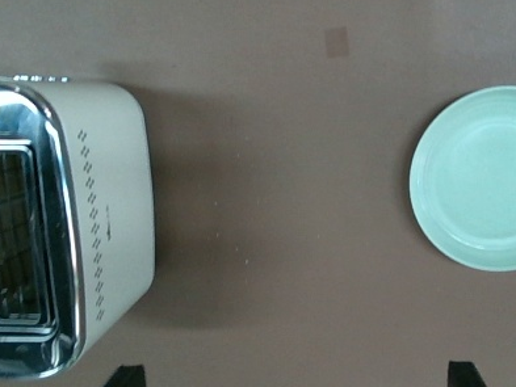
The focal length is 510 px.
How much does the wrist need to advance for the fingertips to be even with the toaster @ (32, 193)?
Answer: About 23.0 centimeters.
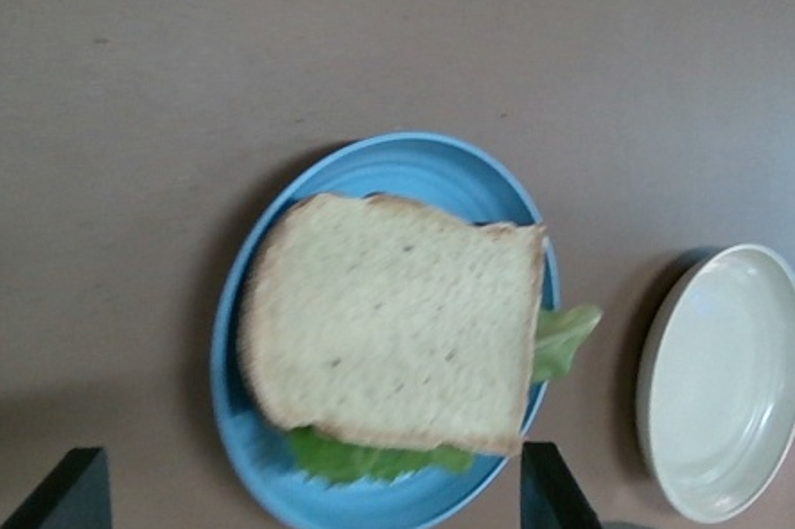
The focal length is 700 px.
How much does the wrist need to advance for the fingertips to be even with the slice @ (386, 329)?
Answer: About 16.2 centimeters.
